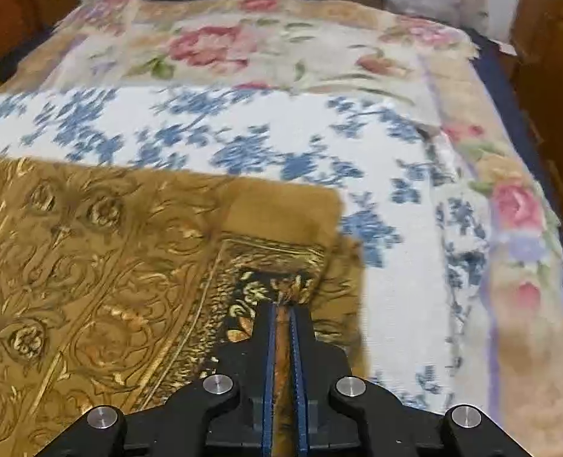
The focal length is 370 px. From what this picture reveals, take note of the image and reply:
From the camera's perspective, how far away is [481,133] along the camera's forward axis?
67.5 cm

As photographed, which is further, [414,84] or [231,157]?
[414,84]

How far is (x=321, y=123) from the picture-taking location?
227 millimetres

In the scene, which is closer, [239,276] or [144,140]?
[239,276]

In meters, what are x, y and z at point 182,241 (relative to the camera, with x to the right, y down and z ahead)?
(-0.040, 0.006, 0.149)

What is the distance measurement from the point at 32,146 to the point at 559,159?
1.585 meters

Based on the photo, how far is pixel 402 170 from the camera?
0.661ft

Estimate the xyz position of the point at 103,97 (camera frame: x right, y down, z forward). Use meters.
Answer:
(-0.137, -0.100, 0.252)

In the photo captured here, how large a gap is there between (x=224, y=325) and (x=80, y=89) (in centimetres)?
24.6

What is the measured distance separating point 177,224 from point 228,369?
8.2 cm

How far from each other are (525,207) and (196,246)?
23.98 inches

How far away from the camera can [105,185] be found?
16.4 cm

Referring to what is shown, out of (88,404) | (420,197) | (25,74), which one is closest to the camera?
(88,404)

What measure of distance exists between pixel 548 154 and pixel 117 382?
165.8 centimetres

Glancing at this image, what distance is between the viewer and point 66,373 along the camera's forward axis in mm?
114

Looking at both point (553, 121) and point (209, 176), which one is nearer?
point (209, 176)

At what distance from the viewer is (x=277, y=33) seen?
0.950 metres

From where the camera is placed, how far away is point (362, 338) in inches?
5.02

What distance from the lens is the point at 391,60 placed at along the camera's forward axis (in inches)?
34.07

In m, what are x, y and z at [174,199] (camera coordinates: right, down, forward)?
(-0.046, -0.012, 0.157)

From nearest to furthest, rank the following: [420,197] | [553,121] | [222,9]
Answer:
1. [420,197]
2. [222,9]
3. [553,121]

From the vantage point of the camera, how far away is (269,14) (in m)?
1.034

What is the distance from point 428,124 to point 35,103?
2.152 ft
